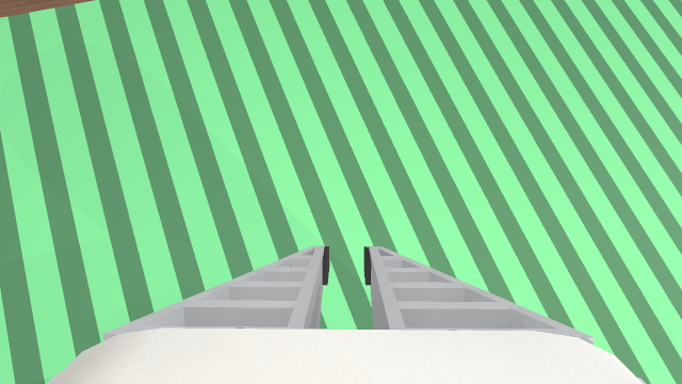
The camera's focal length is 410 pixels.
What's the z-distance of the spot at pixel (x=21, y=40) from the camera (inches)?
Depth: 13.5 in.
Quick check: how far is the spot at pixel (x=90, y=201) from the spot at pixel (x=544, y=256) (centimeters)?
It comes to 35.8 cm.
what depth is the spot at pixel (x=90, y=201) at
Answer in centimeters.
The depth is 30.6 cm.
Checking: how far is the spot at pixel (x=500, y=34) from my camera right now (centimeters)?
That's 41.6 cm.
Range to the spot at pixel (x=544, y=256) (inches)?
The spot at pixel (x=544, y=256) sits about 13.4 in away.
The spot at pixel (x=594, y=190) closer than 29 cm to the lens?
no
